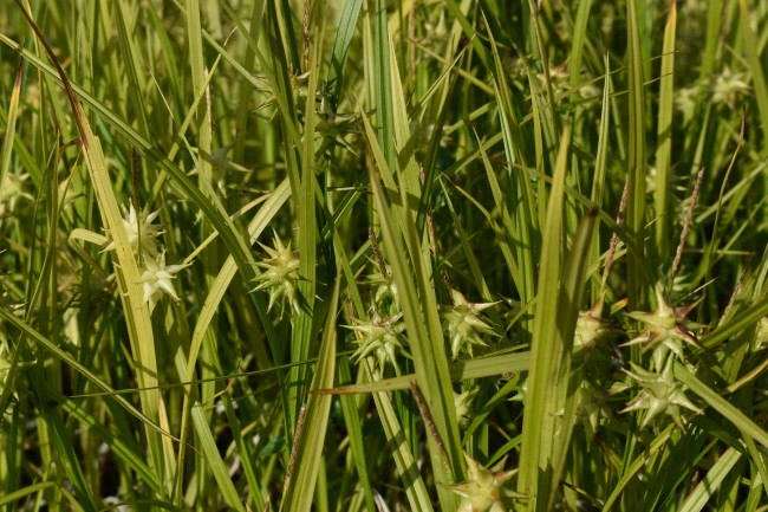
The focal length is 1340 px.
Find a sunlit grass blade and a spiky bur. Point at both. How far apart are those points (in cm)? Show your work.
Sunlit grass blade: at (420, 317), depth ≈ 44.9 cm
Spiky bur: at (664, 329), depth ≈ 45.0 cm
Difference across the image ≈ 8.2 cm
Depth difference = 45.0 - 44.9 = 0.1 cm
Distance = sqrt(difference across the image^2 + depth difference^2) = sqrt(8.2^2 + 0.1^2) = 8.2 cm
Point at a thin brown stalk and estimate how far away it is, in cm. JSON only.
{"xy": [687, 225], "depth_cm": 48.8}
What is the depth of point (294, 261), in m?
0.510
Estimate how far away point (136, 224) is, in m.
0.530
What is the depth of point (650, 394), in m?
0.468
